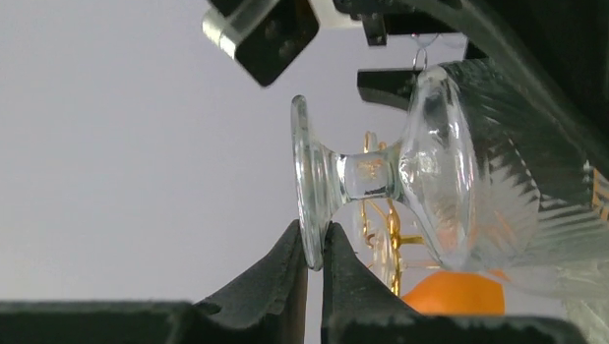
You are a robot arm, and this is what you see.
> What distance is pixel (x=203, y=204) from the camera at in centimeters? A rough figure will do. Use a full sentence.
From where the picture was taken, pixel (x=203, y=204) is about 72 cm away.
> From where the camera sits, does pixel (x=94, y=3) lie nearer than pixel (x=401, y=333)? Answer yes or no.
No
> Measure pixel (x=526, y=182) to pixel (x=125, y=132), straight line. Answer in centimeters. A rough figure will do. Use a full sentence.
From pixel (x=526, y=182) to pixel (x=125, y=132) it is 72 cm.
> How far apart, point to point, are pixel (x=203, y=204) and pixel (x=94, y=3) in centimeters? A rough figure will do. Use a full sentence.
As the crow flies, pixel (x=203, y=204) to pixel (x=94, y=3) is 41 cm.
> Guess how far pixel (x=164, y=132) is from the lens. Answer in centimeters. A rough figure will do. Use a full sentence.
Along the camera's viewing axis, pixel (x=164, y=132) is 74 cm out.
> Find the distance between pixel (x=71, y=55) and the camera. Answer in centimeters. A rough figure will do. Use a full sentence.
As far as I can tell, pixel (x=71, y=55) is 76 cm from the camera.
